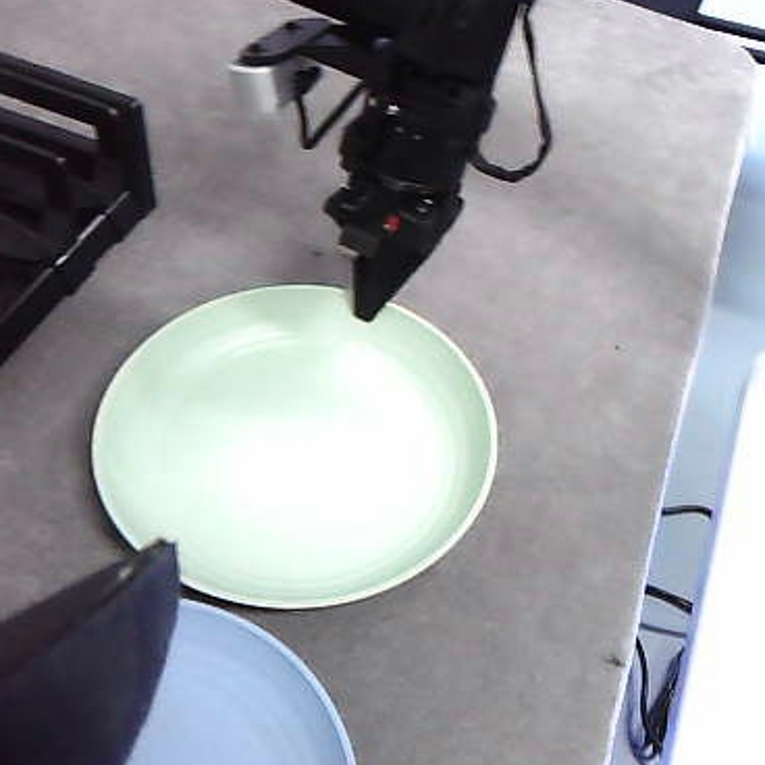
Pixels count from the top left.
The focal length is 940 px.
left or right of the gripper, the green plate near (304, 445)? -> Left.
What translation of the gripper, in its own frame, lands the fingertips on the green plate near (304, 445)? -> Left by 10.4 centimetres; down by 14.0 centimetres; forward by 34.5 centimetres.
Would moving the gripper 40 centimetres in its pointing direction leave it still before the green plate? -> No.
